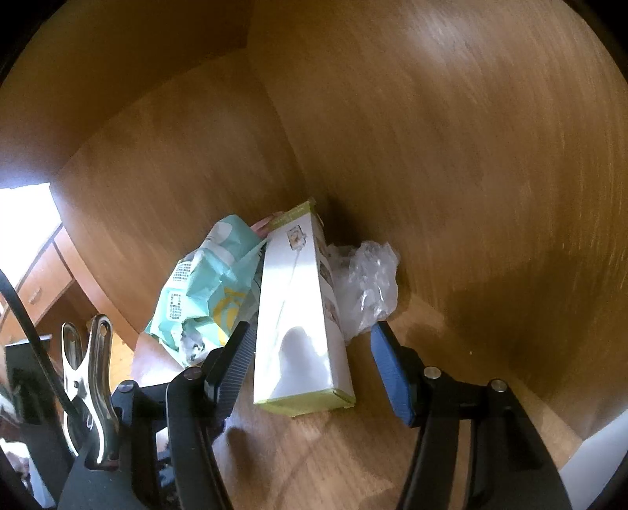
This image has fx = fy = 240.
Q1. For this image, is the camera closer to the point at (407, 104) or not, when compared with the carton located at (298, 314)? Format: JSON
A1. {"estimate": true}

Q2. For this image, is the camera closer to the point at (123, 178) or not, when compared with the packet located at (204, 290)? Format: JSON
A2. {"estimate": false}

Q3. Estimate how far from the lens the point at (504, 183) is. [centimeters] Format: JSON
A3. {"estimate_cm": 6.9}

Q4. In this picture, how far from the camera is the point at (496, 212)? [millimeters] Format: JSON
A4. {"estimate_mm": 80}

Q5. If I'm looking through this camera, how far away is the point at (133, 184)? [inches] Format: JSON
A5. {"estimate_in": 9.9}

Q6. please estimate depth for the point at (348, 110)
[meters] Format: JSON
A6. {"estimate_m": 0.144}

